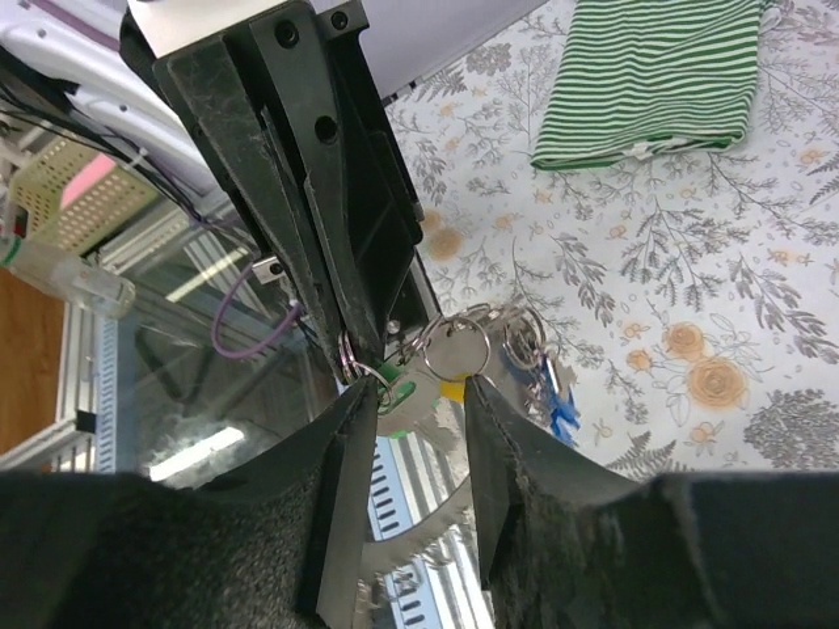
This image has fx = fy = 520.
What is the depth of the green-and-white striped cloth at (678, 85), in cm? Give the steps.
Actual span ≈ 18.9 cm
Endpoints: (555, 85), (755, 85)
Span in the image = 755 - 555 = 200 px
Depth = focal length × actual span / span in the image = 520 × 18.9 / 200 = 49.1 cm
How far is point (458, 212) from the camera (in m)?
0.563
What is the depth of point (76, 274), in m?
0.691
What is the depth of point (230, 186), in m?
0.199
